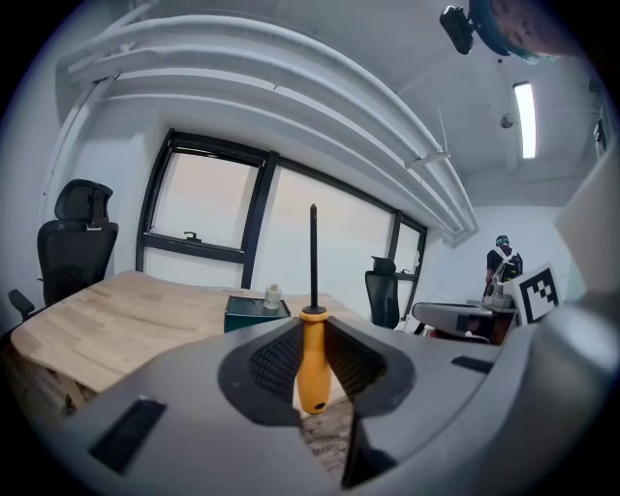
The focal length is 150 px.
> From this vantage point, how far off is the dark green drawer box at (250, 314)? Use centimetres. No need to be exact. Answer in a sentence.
The camera sees the dark green drawer box at (250, 314) at a depth of 46 centimeters.
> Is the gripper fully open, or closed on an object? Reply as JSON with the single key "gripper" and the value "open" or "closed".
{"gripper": "closed"}
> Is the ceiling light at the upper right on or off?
The ceiling light is on.
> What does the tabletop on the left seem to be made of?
Light-coloured wood
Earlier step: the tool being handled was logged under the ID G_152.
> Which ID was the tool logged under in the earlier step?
The tool was logged under the ID G_152.
